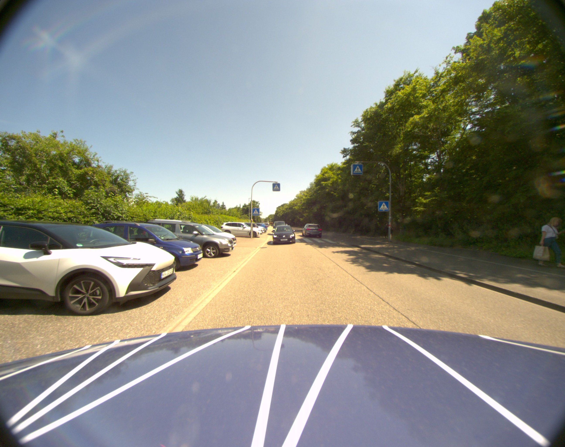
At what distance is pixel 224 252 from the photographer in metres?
9.12

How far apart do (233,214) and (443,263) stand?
36796 mm

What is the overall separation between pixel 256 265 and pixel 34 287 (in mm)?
5887

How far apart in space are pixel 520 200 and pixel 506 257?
2.41m

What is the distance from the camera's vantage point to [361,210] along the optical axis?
2652cm

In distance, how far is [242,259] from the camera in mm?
9546

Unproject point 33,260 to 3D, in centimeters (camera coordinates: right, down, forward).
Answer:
(-399, 55, 316)

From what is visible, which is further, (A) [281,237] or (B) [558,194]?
(A) [281,237]

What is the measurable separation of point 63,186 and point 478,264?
20.5 metres

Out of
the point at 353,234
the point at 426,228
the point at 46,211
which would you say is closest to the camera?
the point at 46,211

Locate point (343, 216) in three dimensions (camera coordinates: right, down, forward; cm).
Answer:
(940, -147, 3126)

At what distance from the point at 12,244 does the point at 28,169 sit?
11.4 metres

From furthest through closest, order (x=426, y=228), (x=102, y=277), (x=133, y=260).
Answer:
1. (x=426, y=228)
2. (x=133, y=260)
3. (x=102, y=277)

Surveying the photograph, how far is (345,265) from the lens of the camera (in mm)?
7933

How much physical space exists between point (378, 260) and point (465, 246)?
536cm

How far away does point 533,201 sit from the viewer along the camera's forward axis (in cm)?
887

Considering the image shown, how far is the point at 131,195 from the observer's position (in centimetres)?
1614

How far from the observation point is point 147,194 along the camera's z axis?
15.3 m

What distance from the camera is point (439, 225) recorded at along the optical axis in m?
13.4

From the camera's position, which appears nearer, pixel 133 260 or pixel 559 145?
pixel 133 260

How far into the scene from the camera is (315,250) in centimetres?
1271

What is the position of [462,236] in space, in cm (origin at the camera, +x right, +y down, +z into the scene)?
(1039, 61, 1155)

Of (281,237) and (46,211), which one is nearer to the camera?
(46,211)
